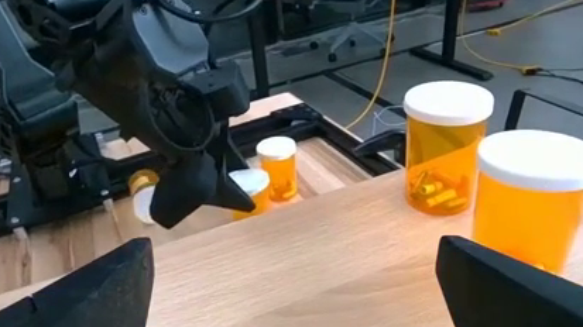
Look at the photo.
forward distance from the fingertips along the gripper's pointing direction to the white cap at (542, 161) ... 7.8 cm.
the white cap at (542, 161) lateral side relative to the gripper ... Right.
